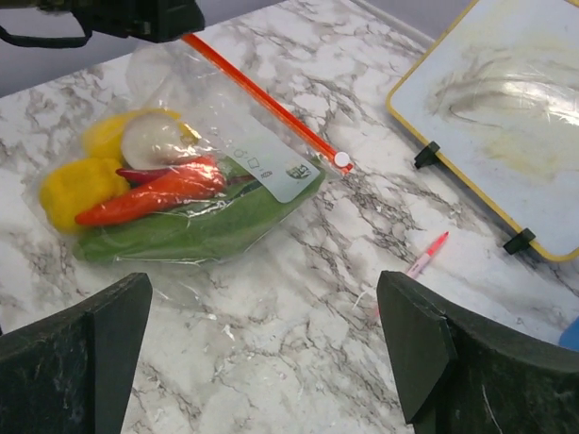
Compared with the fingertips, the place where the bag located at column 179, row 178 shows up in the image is higher.
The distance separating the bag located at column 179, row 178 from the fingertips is 0.262 m.
